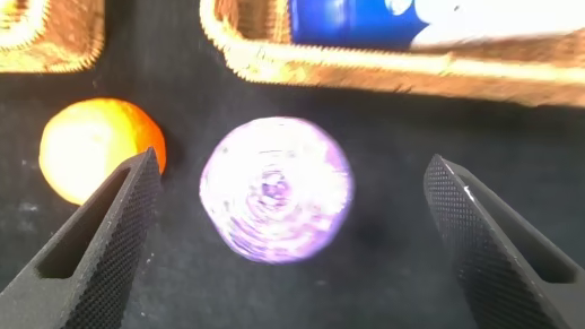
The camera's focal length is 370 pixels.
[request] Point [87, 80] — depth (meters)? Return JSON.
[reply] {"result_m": 0.270}
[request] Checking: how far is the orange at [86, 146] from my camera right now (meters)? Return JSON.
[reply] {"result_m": 0.203}
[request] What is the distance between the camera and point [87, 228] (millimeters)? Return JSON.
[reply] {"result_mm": 85}
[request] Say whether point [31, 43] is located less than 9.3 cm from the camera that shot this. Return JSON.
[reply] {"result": false}
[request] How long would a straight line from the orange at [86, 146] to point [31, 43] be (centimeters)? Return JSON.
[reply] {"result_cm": 7.2}
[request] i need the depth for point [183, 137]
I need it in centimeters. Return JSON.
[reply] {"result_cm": 26.9}
